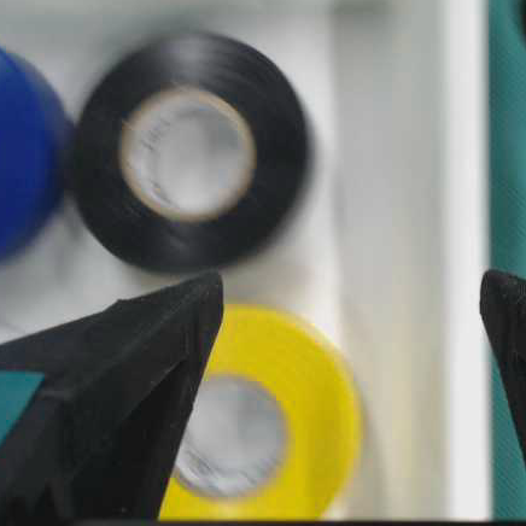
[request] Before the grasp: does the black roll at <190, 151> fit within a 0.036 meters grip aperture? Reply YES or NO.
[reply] NO
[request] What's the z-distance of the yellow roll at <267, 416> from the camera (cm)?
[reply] ~22.9 centimeters
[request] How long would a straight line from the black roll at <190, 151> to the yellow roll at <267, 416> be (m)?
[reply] ~0.083 meters
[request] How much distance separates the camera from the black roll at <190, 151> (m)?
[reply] ~0.232 meters
